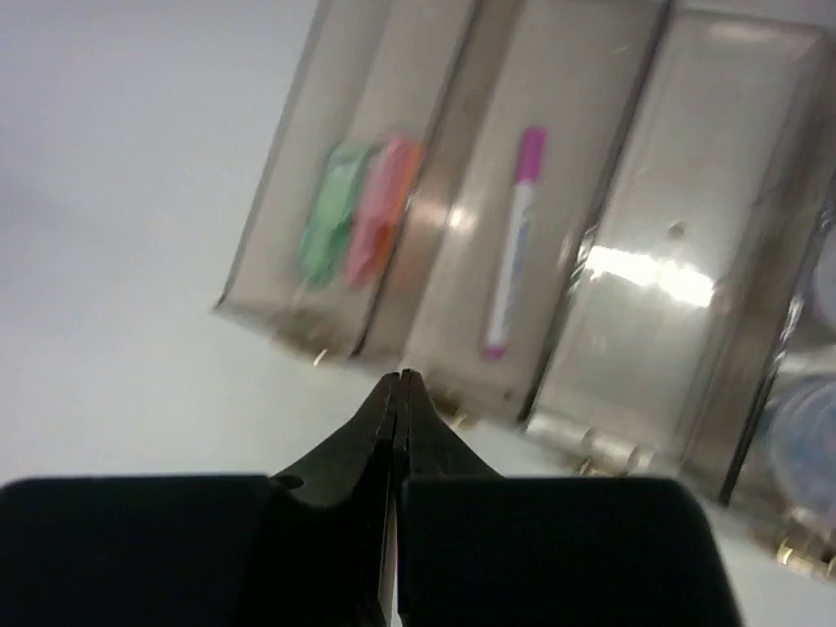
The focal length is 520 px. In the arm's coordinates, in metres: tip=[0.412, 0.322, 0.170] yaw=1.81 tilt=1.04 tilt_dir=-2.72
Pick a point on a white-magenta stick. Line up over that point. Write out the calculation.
White-magenta stick: at (532, 144)
Spot straight below the gripper: (485, 385)
Gap right in the picture ≈ 0.031 m
Gap up in the picture ≈ 0.120 m
Picture right, in the arm's axes = (cos(yaw), sin(yaw)) = (cos(1.81), sin(1.81)) = (-0.237, 0.972)
Picture up, in the arm's axes = (-sin(yaw), cos(yaw)) = (-0.972, -0.237)
Move = gap right × picture right + gap up × picture up = 0.031 × (-0.237, 0.972) + 0.120 × (-0.972, -0.237) = (-0.124, 0.002) m
Goal = tip + move = (0.412, 0.322) + (-0.124, 0.002) = (0.288, 0.324) m
Length of the move = √((-0.124)² + 0.002²) = 0.124 m
Lined up to begin with (within 0.02 m)? 0.124 ≥ 0.02, so no
